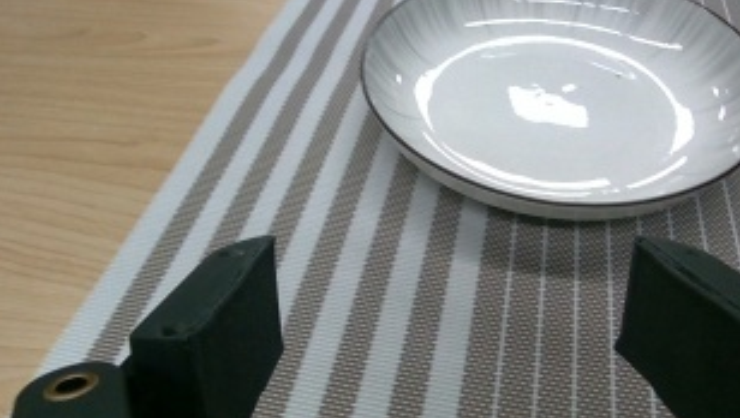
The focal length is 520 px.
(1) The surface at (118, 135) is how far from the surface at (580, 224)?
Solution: 23.1cm
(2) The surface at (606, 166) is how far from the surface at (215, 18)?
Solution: 26.2cm
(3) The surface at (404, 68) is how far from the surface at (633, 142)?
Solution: 11.7cm
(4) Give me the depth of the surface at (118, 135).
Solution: 28.1cm
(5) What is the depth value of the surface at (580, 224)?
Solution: 21.3cm
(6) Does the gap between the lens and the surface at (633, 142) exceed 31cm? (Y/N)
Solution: N
